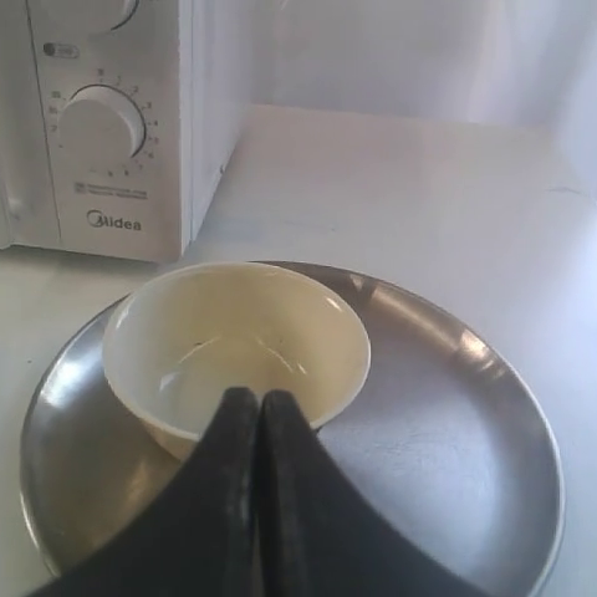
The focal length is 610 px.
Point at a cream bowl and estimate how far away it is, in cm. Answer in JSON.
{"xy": [235, 348], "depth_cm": 34.8}
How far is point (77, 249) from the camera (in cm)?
42.1
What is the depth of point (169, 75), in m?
0.34
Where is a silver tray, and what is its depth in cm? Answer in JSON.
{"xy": [445, 434], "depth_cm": 32.1}
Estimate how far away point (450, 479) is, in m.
0.30
